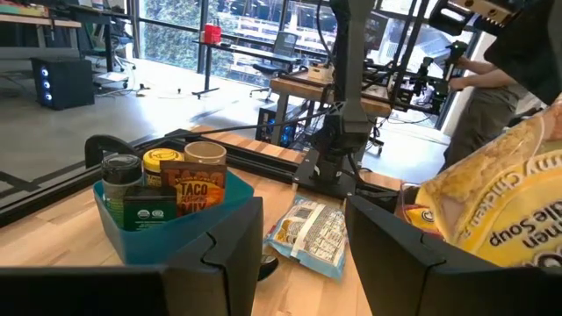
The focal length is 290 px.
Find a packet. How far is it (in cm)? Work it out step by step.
Position in the image: (307, 236)
Endpoints: (281, 218), (344, 248)
Apparent size = √((344 − 281)² + (248 − 218)²) = 70 px
True size ≈ 10.0 cm
Depth = focal length × true size ÷ apparent size = 290 × 10.0 ÷ 70 = 41.4 cm
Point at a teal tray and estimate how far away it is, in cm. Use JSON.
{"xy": [145, 247], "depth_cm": 31.7}
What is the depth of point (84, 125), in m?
2.794
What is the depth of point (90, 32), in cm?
400.0
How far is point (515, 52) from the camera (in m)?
0.226
